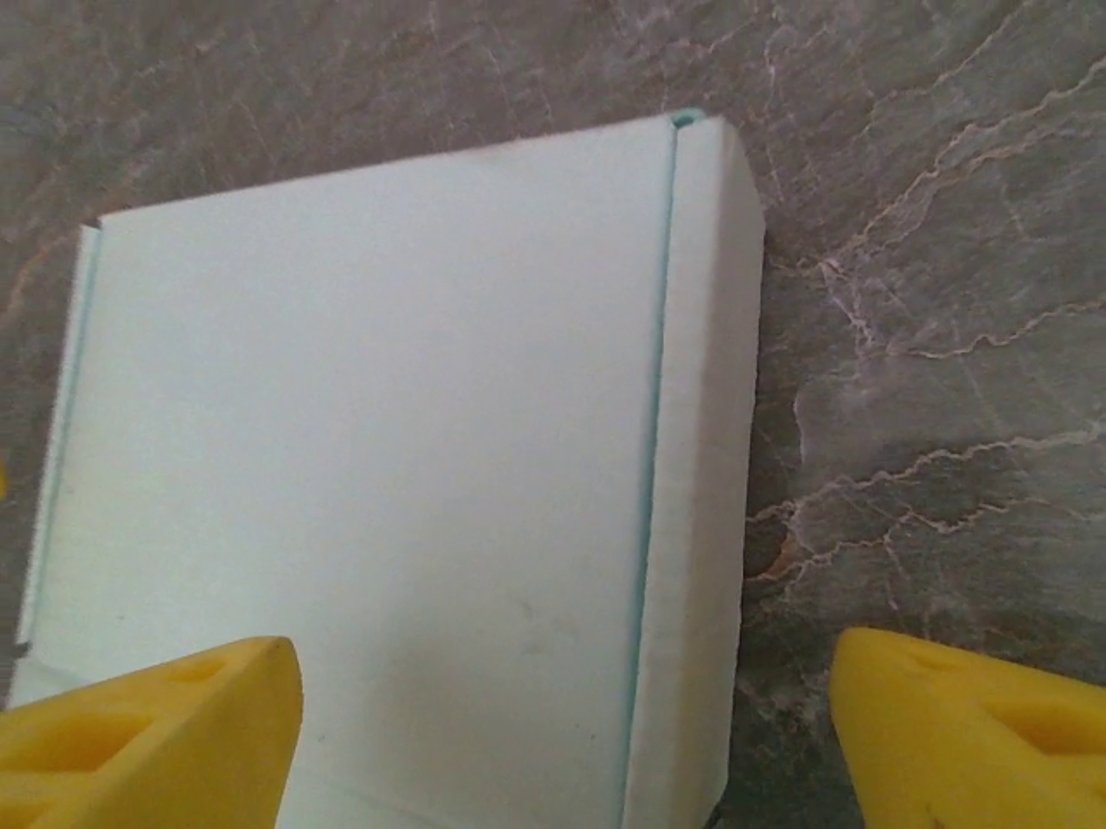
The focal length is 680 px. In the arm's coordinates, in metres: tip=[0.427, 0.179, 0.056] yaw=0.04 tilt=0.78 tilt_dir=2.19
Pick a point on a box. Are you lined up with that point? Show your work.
Box: pixel (408, 418)
Going straight down, the gripper lands at: (565, 661)
Gap right in the image: about -0.027 m
Gap up in the image: about 0.036 m
Image right, in the arm's axes = (cos(yaw), sin(yaw)) = (cos(0.04), sin(0.04)) = (0.999, 0.040)
Image up, in the arm's axes = (-sin(yaw), cos(yaw)) = (-0.040, 0.999)
Move = gap right * image right + gap up * image up = -0.027 * (0.999, 0.040) + 0.036 * (-0.040, 0.999) = (-0.028, 0.035) m
Goal = tip + move = (0.427, 0.179) + (-0.028, 0.035) = (0.399, 0.214) m
Length of the move = sqrt((-0.028)^2 + 0.035^2) = 0.045 m
Lined up (within 0.02 m)? 0.045 >= 0.02, so no
